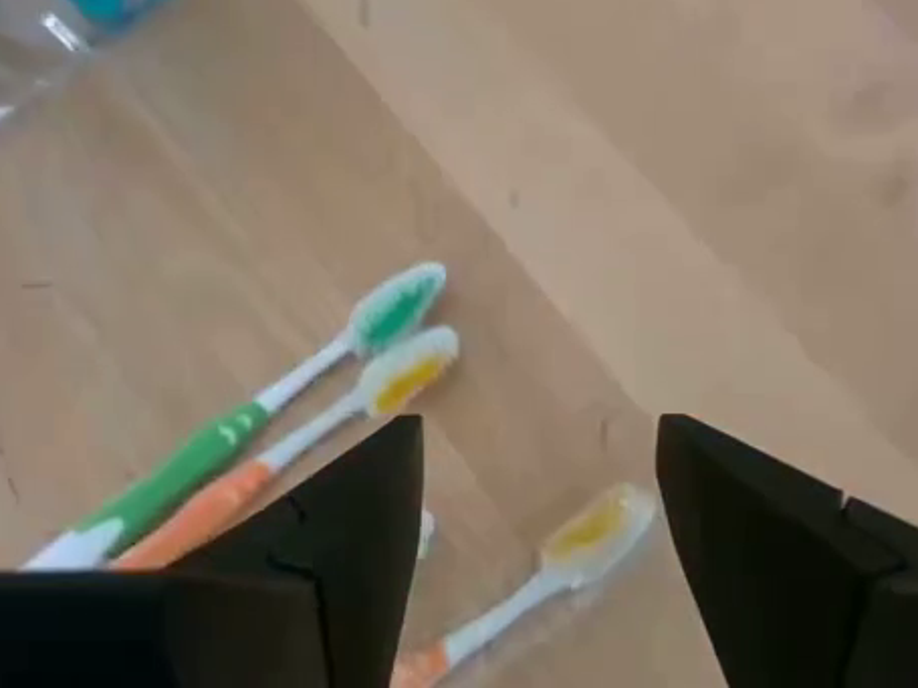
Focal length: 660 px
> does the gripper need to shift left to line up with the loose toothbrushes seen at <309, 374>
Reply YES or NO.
YES
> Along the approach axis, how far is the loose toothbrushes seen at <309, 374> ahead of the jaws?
0.075 metres
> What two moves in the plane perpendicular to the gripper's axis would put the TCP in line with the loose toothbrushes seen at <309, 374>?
0.059 metres left, 0.022 metres down
